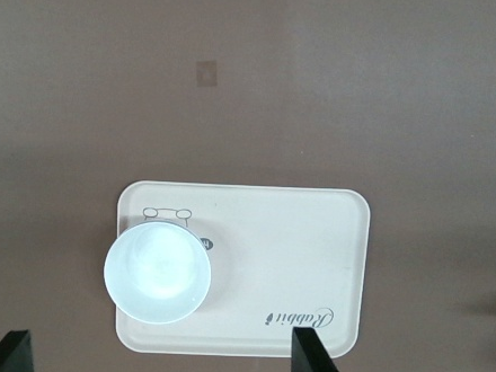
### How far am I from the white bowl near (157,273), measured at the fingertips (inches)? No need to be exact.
approx. 15 inches

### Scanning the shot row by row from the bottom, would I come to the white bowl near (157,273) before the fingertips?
no

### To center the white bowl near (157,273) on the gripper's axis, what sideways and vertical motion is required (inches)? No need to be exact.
left by 1 inch, down by 4 inches

